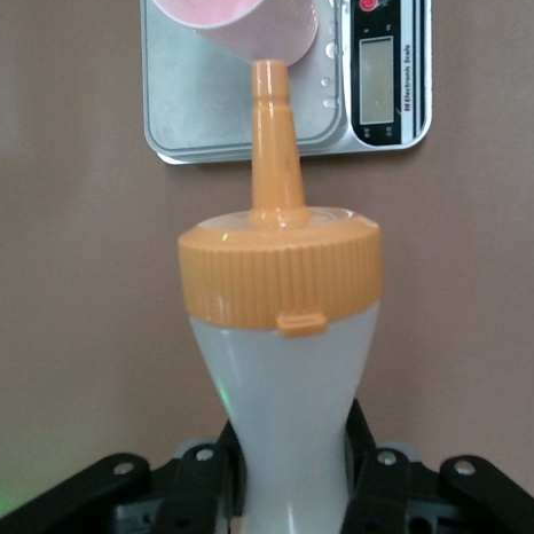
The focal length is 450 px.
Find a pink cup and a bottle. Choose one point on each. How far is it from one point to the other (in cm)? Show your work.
Pink cup: pixel (259, 21), depth ≈ 21.2 cm
Bottle: pixel (282, 275), depth ≈ 10.0 cm
Gap across the image ≈ 12.1 cm
Depth gap = 21.2 - 10.0 = 11.2 cm
Distance = √(gap across the image² + depth gap²) = √(12.1² + 11.2²) = 16.5 cm
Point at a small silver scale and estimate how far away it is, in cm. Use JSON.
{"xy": [361, 81], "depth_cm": 28.8}
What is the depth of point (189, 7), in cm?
21.3
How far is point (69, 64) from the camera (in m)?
0.377
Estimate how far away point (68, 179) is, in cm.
38.2
